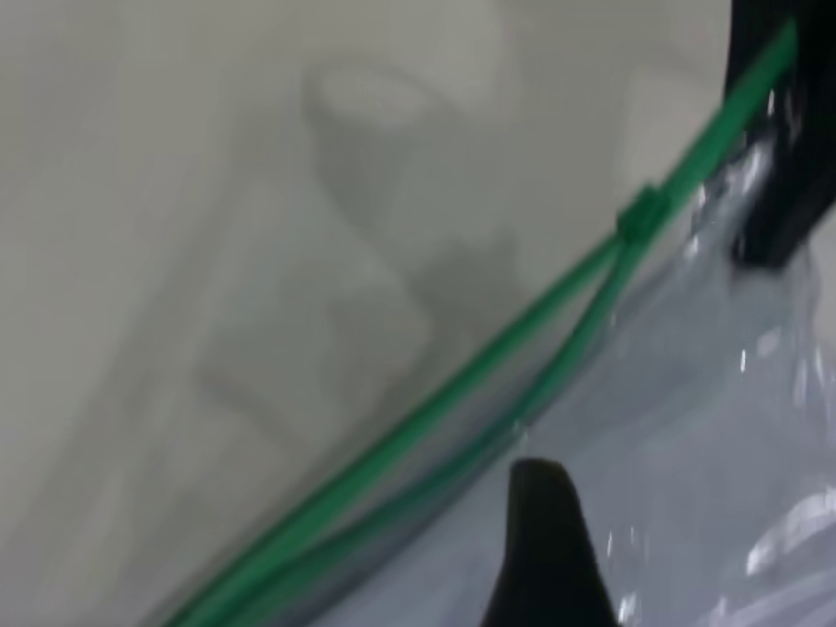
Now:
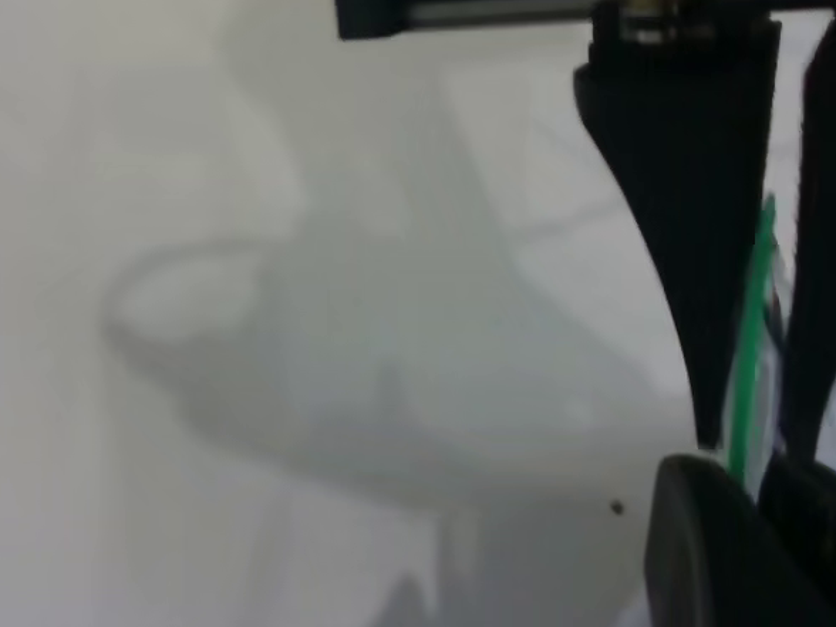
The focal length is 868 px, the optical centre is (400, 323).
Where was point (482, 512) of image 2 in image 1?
[545, 421]
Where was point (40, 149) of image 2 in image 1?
[313, 14]
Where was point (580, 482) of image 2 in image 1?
[631, 436]
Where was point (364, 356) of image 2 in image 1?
[497, 268]
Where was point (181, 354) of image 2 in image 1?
[360, 203]
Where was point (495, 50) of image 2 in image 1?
[688, 93]
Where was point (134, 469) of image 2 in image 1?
[295, 267]
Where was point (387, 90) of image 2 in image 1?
[591, 85]
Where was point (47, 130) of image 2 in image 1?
[324, 3]
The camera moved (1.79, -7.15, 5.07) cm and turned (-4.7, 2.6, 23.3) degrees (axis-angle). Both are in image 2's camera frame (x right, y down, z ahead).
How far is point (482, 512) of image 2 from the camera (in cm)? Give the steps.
Same point in image 1: (545, 421)
Lens distortion: small
Corrected for the turn = (545, 421) rotated by (4.7, -2.6, -23.3) degrees = (518, 294)
Parallax in y = 294 - 512 = -218 px
Pixels from centre = 294 - 323 = -29 px
Depth = (focal length * move down - pixels from centre * move ahead) / parallax = (868 * (-7.15) - (-29) * 5.07) / (-218) = (-6206.2 - (-147.03)) / (-218) = -6059.17 / (-218) = 27.8 cm
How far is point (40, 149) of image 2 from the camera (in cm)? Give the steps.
Same point in image 1: (313, 14)
Lens distortion: small
Corrected for the turn = (313, 14) rotated by (4.7, -2.6, -23.3) degrees = (136, 1)
Parallax in y = 1 - 149 = -148 px
Pixels from centre = 1 - 323 = -322 px
Depth = (focal length * move down - pixels from centre * move ahead) / parallax = (868 * (-7.15) - (-322) * 5.07) / (-148) = (-6206.2 - (-1632.54)) / (-148) = -4573.66 / (-148) = 30.9 cm
